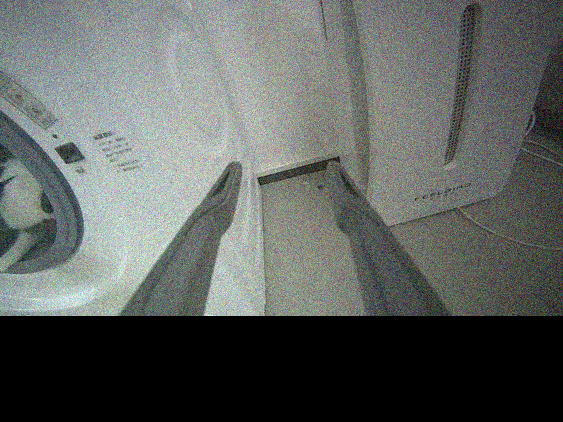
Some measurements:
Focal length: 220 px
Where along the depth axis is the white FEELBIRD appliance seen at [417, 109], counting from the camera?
39.0cm or so.
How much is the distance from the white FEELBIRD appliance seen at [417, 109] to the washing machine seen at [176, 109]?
Roughly 40.9cm.
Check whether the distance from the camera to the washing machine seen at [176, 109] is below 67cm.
yes
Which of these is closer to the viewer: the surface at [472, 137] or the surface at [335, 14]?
The surface at [335, 14] is nearer the lens.
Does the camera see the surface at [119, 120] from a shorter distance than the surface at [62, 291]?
yes
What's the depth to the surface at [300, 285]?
The camera is 52.4cm from the surface at [300, 285].
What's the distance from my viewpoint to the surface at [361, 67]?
Close to 38.3cm.
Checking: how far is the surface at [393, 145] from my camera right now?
Maybe 42.8cm.
